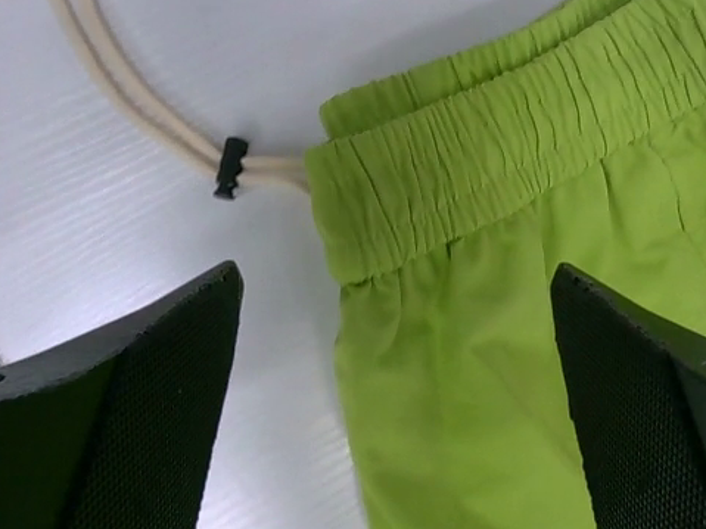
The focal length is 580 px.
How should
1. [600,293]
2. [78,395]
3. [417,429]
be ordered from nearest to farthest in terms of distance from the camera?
[78,395] → [600,293] → [417,429]

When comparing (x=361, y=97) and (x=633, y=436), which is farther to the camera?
(x=361, y=97)

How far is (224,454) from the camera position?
23.3 cm

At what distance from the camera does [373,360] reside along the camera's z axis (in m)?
0.222

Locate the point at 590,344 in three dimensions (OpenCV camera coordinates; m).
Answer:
(0.049, 0.017, 0.117)

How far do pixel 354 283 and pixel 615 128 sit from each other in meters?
0.128

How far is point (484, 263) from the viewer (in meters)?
0.228

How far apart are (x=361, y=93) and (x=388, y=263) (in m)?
0.072

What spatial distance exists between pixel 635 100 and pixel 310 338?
0.562 feet

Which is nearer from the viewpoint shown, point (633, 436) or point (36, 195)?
point (633, 436)

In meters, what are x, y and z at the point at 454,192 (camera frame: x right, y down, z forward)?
(0.039, -0.028, 0.222)

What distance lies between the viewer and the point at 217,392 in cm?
12.9

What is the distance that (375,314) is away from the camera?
0.730ft

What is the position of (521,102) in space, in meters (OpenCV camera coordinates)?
(0.067, -0.065, 0.225)

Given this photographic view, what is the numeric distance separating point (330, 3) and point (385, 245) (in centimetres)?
11.5

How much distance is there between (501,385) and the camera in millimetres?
226

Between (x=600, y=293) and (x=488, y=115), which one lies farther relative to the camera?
(x=488, y=115)

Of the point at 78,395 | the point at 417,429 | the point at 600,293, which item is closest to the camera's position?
the point at 78,395

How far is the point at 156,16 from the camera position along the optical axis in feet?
0.792

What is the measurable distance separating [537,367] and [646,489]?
14.0cm

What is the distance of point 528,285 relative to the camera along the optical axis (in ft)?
0.746

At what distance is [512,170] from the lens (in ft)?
0.744

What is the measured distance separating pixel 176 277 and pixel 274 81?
0.302 ft
